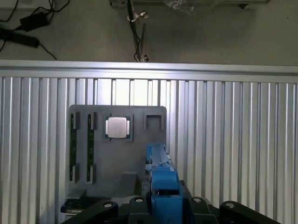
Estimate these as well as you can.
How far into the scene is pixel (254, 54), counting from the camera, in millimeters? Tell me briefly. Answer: 1254 millimeters, roughly.
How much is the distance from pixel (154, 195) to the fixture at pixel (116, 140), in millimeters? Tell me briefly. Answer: 274 millimeters
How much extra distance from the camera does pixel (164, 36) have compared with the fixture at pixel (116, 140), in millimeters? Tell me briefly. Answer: It's 865 millimeters farther away.
